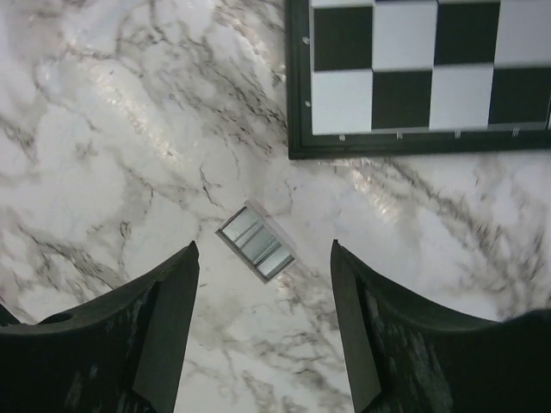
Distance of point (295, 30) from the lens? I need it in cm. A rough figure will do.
19

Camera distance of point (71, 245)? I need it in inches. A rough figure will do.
10

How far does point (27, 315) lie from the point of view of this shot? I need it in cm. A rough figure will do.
27

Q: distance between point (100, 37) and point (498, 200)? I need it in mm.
292

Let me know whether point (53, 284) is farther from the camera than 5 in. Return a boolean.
true

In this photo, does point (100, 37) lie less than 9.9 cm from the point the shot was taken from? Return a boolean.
false

